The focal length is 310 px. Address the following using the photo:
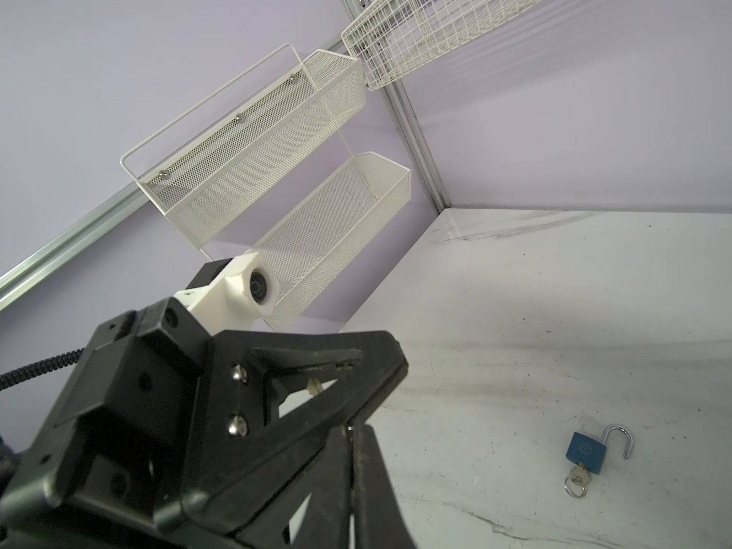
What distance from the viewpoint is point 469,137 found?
613mm

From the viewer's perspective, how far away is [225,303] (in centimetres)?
17.3

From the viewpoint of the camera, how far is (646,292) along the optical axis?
1.242 feet

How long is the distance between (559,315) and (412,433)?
0.235 metres

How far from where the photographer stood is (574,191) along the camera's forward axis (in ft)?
1.771

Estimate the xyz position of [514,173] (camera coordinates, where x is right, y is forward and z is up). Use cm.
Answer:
(27.9, 59.6, 18.0)

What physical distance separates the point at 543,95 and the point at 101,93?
24.48 inches

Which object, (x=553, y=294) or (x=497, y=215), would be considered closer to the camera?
(x=553, y=294)

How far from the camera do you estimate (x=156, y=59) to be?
1.329 feet

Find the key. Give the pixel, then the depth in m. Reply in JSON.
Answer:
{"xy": [580, 475], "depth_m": 0.294}

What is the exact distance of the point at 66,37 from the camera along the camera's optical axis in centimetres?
35.1

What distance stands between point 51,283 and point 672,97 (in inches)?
31.95

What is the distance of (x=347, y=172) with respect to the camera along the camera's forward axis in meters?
0.587

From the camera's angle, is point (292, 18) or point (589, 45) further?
point (292, 18)

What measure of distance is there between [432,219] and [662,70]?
1.516 ft

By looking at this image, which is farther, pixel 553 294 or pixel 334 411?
pixel 553 294

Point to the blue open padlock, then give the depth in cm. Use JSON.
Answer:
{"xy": [586, 447], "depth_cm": 29.9}

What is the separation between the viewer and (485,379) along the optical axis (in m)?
0.403

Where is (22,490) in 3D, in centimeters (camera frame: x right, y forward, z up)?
(-7.9, 6.8, -4.7)
